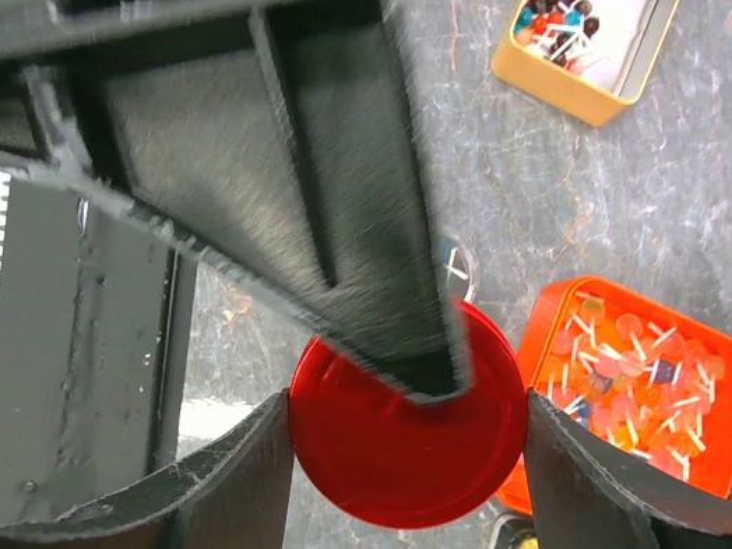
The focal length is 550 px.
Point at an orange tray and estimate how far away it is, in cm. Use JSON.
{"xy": [729, 421], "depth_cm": 45.3}
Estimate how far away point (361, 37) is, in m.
0.096
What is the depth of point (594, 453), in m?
0.102
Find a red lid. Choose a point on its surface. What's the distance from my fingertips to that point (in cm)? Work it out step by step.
Where the fingertips would meet: at (410, 411), depth ≈ 14.9 cm
Red lid: at (403, 465), depth ≈ 14.0 cm
Ahead = object depth - fingertip depth = 14.0 - 14.9 = -0.9 cm
Right of the fingertips ≈ -0.2 cm
Down from the fingertips ≈ 1.3 cm
Straight-line distance = sqrt(ahead^2 + right^2 + down^2) = sqrt((-0.9)^2 + (-0.2)^2 + 1.3^2) = 1.6 cm
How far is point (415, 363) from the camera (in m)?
0.116
